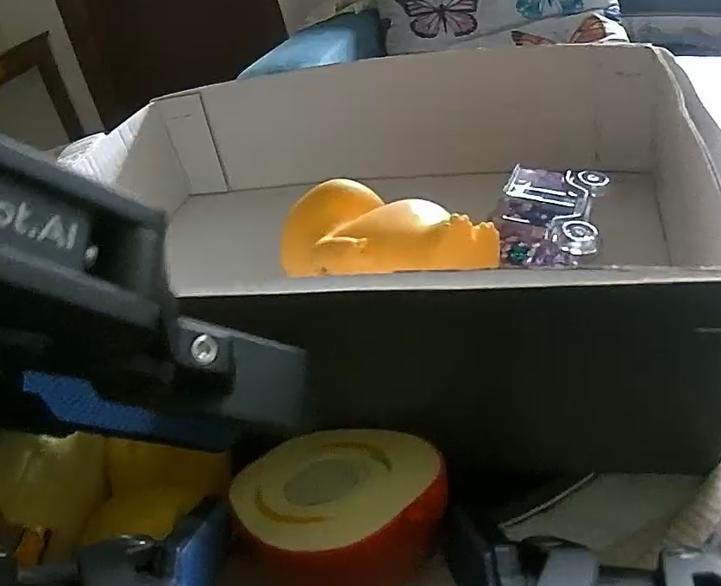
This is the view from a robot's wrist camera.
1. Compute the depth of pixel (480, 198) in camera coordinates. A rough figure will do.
Somewhere near 310 millimeters.
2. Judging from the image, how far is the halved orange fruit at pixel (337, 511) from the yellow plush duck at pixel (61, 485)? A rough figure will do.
Close to 83 millimeters.
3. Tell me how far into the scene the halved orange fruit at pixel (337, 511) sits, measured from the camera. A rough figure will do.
The camera is 132 millimeters from the halved orange fruit at pixel (337, 511).
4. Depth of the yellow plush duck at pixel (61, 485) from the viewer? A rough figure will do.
158 millimeters from the camera.
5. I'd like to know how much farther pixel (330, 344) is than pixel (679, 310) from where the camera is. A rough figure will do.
My estimate is 31 millimeters.
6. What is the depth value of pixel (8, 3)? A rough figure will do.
It's roughly 2118 millimeters from the lens.
